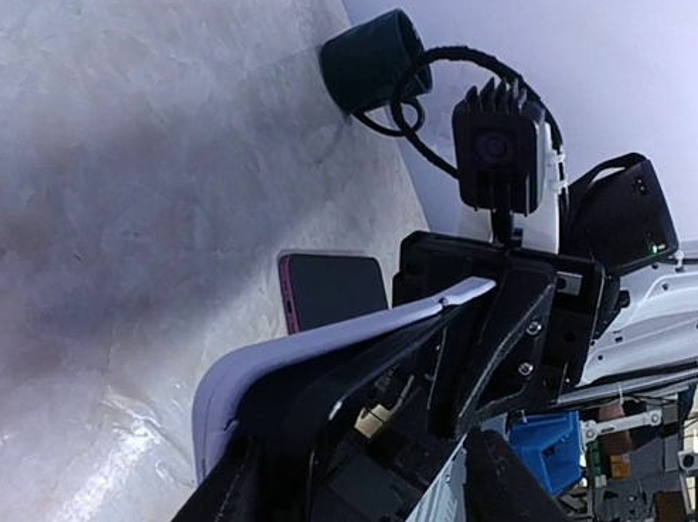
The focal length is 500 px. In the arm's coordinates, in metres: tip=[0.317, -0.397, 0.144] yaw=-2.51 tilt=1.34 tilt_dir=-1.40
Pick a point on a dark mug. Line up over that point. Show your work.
Dark mug: pixel (364, 61)
Spot straight below the gripper: (44, 445)
Offset right in the picture ≈ 0.168 m
Offset up in the picture ≈ 0.357 m
Picture right, in the arm's axes = (cos(yaw), sin(yaw)) = (cos(-2.51), sin(-2.51)) = (-0.807, -0.590)
Picture up, in the arm's axes = (-sin(yaw), cos(yaw)) = (0.590, -0.807)
Move = offset right × picture right + offset up × picture up = 0.168 × (-0.807, -0.590) + 0.357 × (0.590, -0.807) = (0.075, -0.387) m
New position = tip + move = (0.317, -0.397) + (0.075, -0.387) = (0.392, -0.784) m
Distance to move = √(0.075² + (-0.387)²) = 0.394 m
Lined up before the move (within 0.02 m)? 0.394 ≥ 0.02, so no
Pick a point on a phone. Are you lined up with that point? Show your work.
Phone: pixel (326, 290)
Spot straight below the gripper: (44, 445)
Offset right in the picture ≈ 0.183 m
Offset up in the picture ≈ 0.144 m
Picture right, in the arm's axes = (cos(yaw), sin(yaw)) = (cos(-2.51), sin(-2.51)) = (-0.807, -0.590)
Picture up, in the arm's axes = (-sin(yaw), cos(yaw)) = (0.590, -0.807)
Move = offset right × picture right + offset up × picture up = 0.183 × (-0.807, -0.590) + 0.144 × (0.590, -0.807) = (-0.063, -0.224) m
New position = tip + move = (0.317, -0.397) + (-0.063, -0.224) = (0.254, -0.621) m
Distance to move = √((-0.063)² + (-0.224)²) = 0.233 m
Lined up (within 0.02 m)? 0.233 ≥ 0.02, so no
